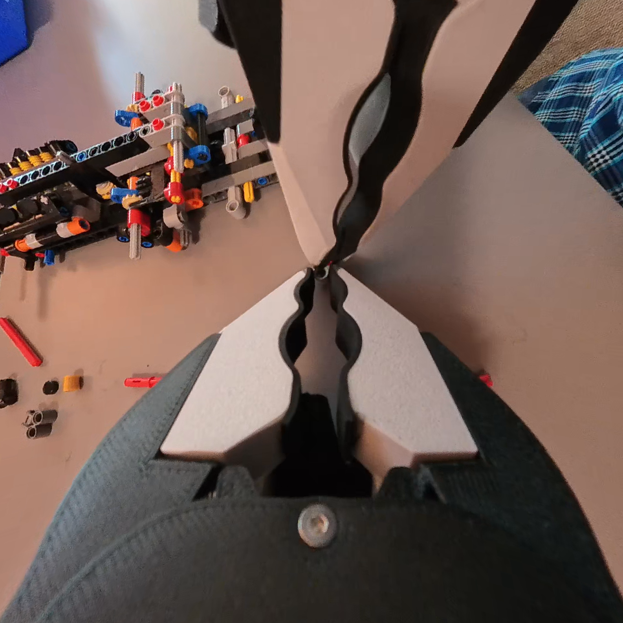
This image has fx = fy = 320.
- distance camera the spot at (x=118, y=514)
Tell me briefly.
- Relative to the camera, the spot at (x=118, y=514) sits at a depth of 5.6 centimetres.
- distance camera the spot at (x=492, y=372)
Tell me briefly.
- Relative to the camera, the spot at (x=492, y=372) sits at a depth of 12.7 centimetres.
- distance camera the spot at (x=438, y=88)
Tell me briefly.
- Relative to the camera, the spot at (x=438, y=88) sits at a depth of 8.4 centimetres.
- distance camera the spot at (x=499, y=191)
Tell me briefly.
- Relative to the camera, the spot at (x=499, y=191) sits at a depth of 13.9 centimetres.
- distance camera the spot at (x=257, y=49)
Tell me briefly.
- Relative to the camera, the spot at (x=257, y=49) sits at a depth of 6.6 centimetres.
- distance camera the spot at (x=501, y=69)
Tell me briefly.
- Relative to the camera, the spot at (x=501, y=69) sits at a depth of 8.4 centimetres.
